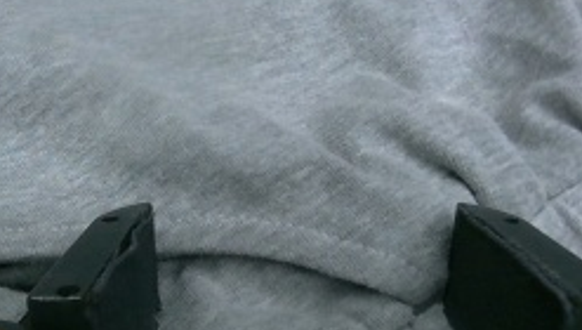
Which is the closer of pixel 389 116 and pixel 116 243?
pixel 116 243

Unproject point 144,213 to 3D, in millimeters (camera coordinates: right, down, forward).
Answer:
(-26, 9, 89)

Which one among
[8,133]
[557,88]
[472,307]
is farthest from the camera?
[557,88]

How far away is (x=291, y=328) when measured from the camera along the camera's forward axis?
0.09 m

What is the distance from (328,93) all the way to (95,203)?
0.218 feet

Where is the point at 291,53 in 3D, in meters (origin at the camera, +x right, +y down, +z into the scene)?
(0.000, -0.031, 0.149)

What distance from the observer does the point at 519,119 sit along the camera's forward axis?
0.14m

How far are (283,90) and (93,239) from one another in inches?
2.81

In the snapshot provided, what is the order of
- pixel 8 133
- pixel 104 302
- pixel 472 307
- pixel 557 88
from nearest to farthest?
pixel 104 302, pixel 472 307, pixel 8 133, pixel 557 88

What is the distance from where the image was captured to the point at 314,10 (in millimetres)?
163

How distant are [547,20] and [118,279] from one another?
157 millimetres

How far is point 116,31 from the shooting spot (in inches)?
5.66

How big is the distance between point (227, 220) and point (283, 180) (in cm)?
1.5

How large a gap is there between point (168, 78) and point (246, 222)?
50mm

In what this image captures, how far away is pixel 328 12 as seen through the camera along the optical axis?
163 mm

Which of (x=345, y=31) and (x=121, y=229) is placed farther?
(x=345, y=31)

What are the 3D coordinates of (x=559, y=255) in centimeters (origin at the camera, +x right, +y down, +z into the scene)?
(4.1, 1.4, 7.9)

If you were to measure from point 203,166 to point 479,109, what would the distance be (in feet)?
0.25

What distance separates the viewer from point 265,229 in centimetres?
9.9

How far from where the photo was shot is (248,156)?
0.351 feet

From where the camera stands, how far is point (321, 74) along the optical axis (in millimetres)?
144

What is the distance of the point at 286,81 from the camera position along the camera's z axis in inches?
5.47

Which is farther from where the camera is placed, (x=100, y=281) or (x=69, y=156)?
(x=69, y=156)
